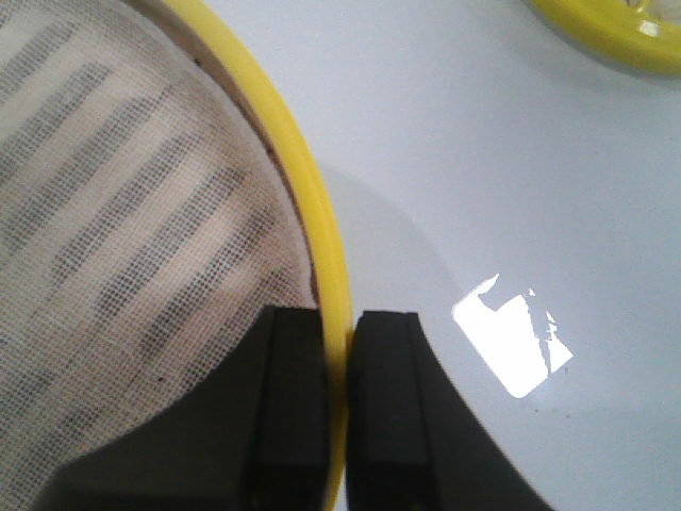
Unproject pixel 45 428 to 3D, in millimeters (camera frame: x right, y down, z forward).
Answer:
(-78, 52, 138)

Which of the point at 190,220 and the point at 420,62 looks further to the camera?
the point at 420,62

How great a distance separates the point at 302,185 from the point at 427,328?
14.5 centimetres

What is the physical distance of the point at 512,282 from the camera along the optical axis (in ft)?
0.795

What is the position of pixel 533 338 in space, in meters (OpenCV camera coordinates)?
(0.088, 0.049, 0.241)

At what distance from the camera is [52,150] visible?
0.149 m

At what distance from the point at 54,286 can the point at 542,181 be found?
20.6 cm

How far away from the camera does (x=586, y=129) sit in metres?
0.252

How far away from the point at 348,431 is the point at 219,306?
0.067 meters

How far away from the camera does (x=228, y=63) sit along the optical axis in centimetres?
11.7

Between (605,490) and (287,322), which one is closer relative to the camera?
(287,322)

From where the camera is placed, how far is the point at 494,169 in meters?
0.246

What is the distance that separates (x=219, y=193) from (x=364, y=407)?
0.279 feet

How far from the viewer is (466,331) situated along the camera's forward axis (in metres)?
0.238

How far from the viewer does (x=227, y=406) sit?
79mm

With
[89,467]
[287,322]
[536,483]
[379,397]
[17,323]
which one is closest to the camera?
[89,467]

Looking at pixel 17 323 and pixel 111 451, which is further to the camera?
pixel 17 323

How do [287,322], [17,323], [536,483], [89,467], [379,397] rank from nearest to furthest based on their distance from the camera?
[89,467] → [379,397] → [287,322] → [17,323] → [536,483]

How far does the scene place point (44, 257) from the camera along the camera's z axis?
14.5cm

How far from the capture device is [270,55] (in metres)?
0.241

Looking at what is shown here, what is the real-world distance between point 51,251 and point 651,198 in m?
0.253

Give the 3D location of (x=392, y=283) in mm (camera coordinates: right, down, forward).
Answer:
(23, 24, 237)

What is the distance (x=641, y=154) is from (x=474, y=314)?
0.113 meters
